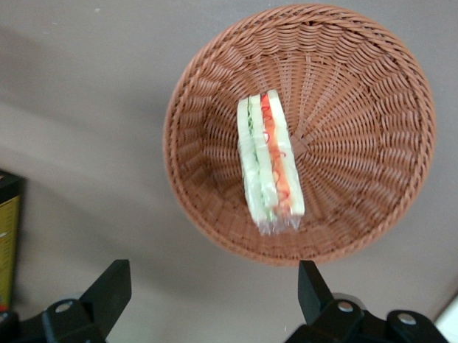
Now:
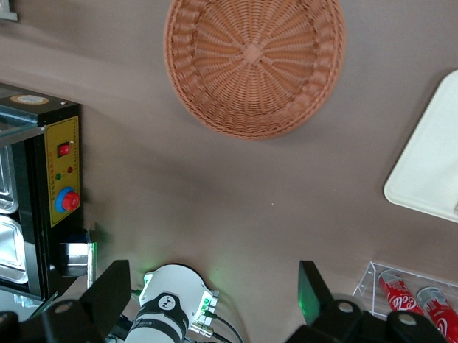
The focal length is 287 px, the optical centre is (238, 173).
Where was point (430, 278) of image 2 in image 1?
out of view
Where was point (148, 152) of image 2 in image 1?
[120, 251]
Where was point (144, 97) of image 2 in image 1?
[124, 181]
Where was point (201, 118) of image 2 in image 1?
[208, 230]
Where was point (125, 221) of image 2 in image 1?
hidden
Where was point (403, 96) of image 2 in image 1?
out of view
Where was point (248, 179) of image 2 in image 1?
[257, 298]
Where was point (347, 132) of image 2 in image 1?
[400, 256]
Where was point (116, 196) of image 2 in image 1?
hidden
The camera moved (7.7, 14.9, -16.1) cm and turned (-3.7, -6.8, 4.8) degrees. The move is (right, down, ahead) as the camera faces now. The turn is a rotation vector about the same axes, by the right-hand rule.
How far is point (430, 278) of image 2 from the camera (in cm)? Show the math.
Match in image 1: out of view, so can't triangulate
Depth ≈ 63.6 cm
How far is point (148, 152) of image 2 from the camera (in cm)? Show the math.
Match in image 1: (120, 251)
Lens distortion: small
With the camera's turn undone = (120, 251) rotated by (3.7, 6.8, -4.8) degrees = (165, 236)
Shift in y = 236 − 152 = 84 px
Pixels from centre = 236 − 173 = 63 px
Depth = (focal length × move down − pixels from centre × move ahead) ÷ shift = (287 × 14.9 − 63 × (-16.1)) ÷ 84 = (4276.3 − (-1014.3)) ÷ 84 = 5290.6 ÷ 84 = 63.0 cm
